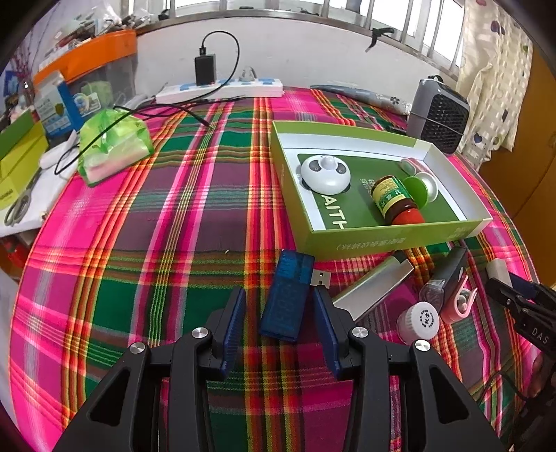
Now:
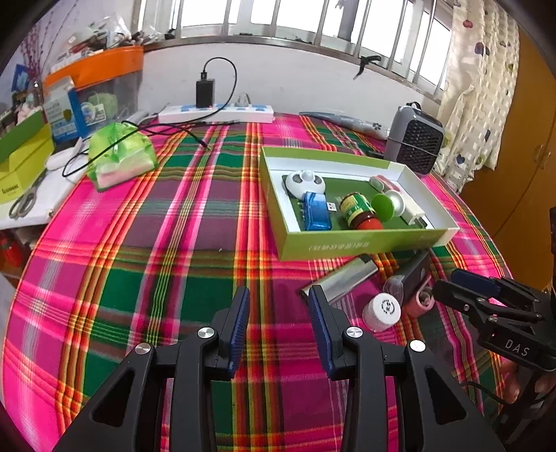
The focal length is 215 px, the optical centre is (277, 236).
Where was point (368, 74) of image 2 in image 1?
[380, 46]
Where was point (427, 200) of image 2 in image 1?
[457, 184]
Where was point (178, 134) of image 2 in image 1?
[177, 114]
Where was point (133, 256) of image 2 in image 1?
[126, 263]
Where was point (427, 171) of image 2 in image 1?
[452, 151]
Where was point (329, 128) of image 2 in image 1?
[344, 102]
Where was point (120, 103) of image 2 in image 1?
[114, 89]
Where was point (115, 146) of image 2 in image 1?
[104, 135]
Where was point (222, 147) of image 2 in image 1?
[226, 125]
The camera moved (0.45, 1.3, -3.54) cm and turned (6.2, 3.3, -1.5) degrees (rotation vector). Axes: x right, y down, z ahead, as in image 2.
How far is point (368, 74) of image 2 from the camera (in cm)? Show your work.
Same point in image 1: (380, 46)
Lens distortion: too large to triangulate
Estimated depth ≈ 51.1 cm
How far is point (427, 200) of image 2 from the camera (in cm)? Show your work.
Same point in image 1: (457, 184)
Lens distortion: too large to triangulate
Estimated depth ≈ 25.8 cm
